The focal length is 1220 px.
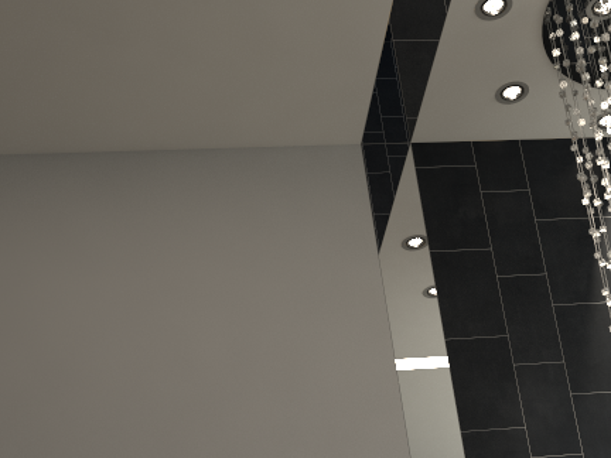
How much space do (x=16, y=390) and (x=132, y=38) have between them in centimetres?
185

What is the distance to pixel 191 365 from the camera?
658 cm

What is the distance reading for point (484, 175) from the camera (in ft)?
24.4

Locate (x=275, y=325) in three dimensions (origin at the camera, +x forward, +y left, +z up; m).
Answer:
(6.76, 0.17, -0.52)

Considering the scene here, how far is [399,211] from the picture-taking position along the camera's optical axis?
725 cm

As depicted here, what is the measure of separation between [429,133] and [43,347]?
2.56 meters

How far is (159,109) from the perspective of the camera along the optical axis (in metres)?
7.00

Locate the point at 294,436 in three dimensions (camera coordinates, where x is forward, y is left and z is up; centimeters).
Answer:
(642, 6, -107)

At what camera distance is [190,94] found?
6.93m

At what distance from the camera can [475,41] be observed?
270 inches

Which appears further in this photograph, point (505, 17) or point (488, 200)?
point (488, 200)

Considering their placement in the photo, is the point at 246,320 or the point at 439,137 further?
the point at 439,137

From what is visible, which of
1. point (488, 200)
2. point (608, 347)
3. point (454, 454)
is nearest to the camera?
point (454, 454)

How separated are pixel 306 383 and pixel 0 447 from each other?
5.34ft

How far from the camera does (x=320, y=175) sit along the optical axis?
7318 millimetres

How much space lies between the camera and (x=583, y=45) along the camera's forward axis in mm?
6960

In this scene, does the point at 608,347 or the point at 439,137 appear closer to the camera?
the point at 608,347

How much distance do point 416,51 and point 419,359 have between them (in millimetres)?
1597

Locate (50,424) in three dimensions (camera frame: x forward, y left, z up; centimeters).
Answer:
(631, 132, -99)

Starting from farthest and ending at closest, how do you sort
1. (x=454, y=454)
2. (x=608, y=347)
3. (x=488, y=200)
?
(x=488, y=200) → (x=608, y=347) → (x=454, y=454)

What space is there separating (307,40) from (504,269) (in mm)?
1652

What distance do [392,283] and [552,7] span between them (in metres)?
1.62

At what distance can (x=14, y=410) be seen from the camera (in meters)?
6.34
